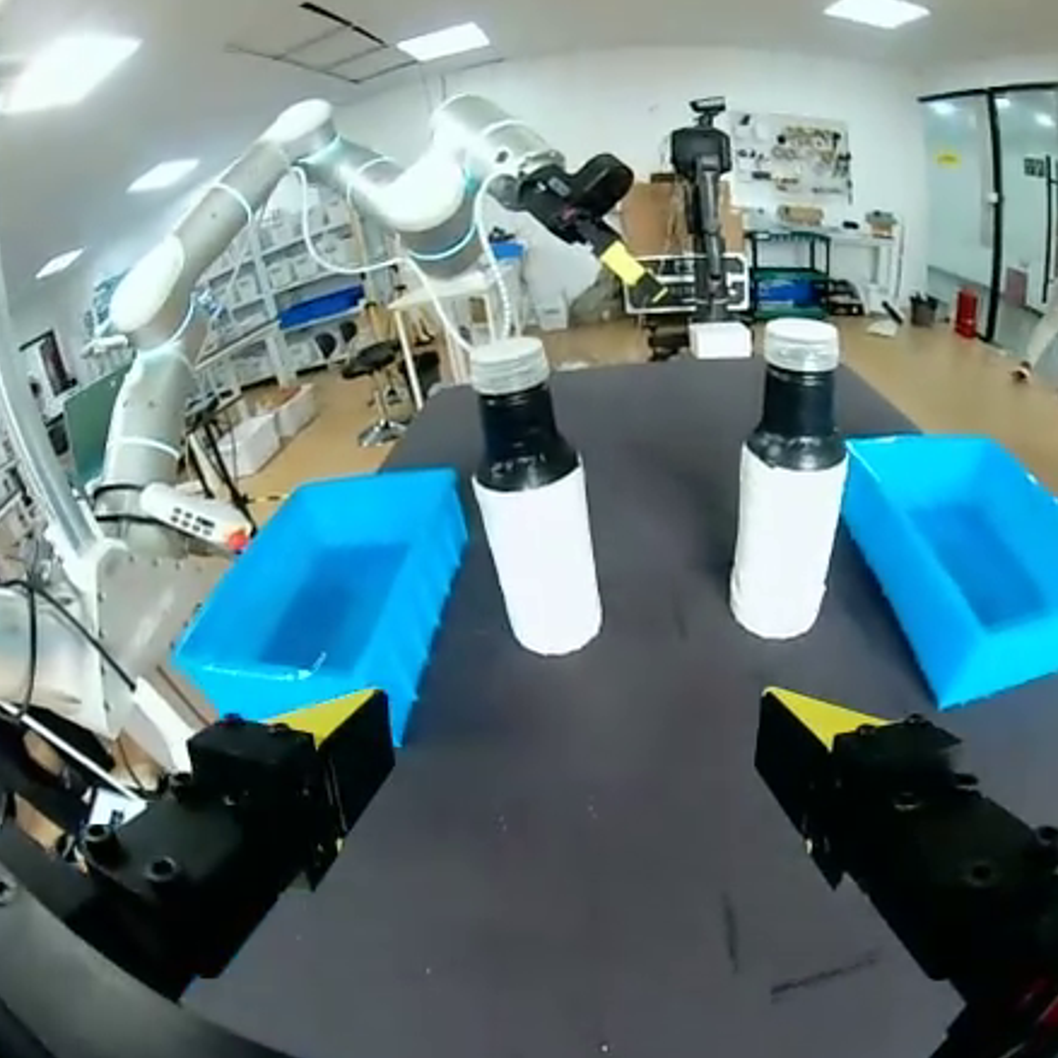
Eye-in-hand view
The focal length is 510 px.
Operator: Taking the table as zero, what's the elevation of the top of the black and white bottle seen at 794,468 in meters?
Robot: Roughly 0.194 metres.
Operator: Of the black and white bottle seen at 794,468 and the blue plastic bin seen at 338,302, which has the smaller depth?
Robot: The black and white bottle.
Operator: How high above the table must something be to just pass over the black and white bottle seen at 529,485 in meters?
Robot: Roughly 0.195 metres.
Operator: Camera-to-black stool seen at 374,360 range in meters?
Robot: Roughly 2.484 metres.
